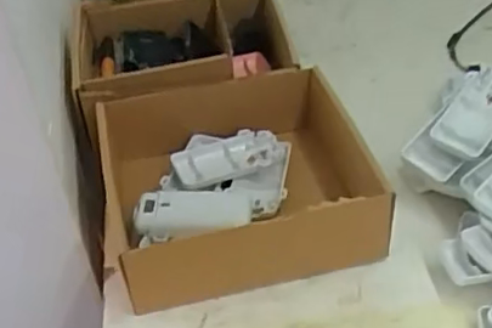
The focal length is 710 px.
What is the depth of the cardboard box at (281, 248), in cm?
60.6
